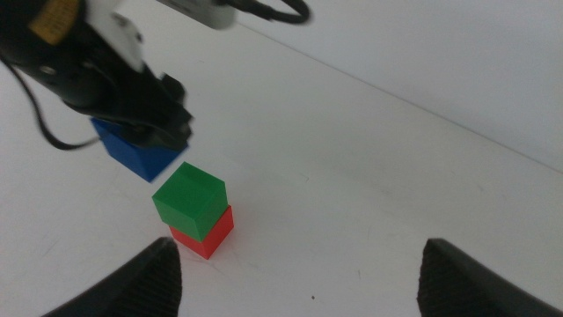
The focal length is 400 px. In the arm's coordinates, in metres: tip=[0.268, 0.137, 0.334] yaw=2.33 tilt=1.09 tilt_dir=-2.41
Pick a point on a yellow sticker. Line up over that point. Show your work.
Yellow sticker: pixel (51, 25)
Going straight down, the gripper lands: below the picture
Error right in the picture ≈ -0.112 m
Error up in the picture ≈ 0.113 m
Picture right, in the arm's axes = (cos(yaw), sin(yaw)) = (cos(2.33), sin(2.33)) = (-0.688, 0.725)
Picture up, in the arm's axes = (-sin(yaw), cos(yaw)) = (-0.725, -0.688)
Move = error right · picture right + error up · picture up = -0.112 · (-0.688, 0.725) + 0.113 · (-0.725, -0.688) = (-0.005, -0.159) m
New position = tip + move = (0.268, 0.137) + (-0.005, -0.159) = (0.263, -0.022) m
Length of the move = √((-0.005)² + (-0.159)²) = 0.159 m
Lined up before moving (within 0.02 m)? 0.159 ≥ 0.02, so no
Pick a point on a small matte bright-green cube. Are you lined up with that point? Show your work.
Small matte bright-green cube: pixel (190, 197)
Going straight down, the gripper lands: below the picture
Error right in the picture ≈ -0.084 m
Error up in the picture ≈ 0.177 m
Picture right, in the arm's axes = (cos(yaw), sin(yaw)) = (cos(2.33), sin(2.33)) = (-0.688, 0.725)
Picture up, in the arm's axes = (-sin(yaw), cos(yaw)) = (-0.725, -0.688)
Move = error right · picture right + error up · picture up = -0.084 · (-0.688, 0.725) + 0.177 · (-0.725, -0.688) = (-0.071, -0.183) m
New position = tip + move = (0.268, 0.137) + (-0.071, -0.183) = (0.197, -0.046) m
Length of the move = √((-0.071)² + (-0.183)²) = 0.196 m
Lined up (within 0.02 m)? 0.196 ≥ 0.02, so no
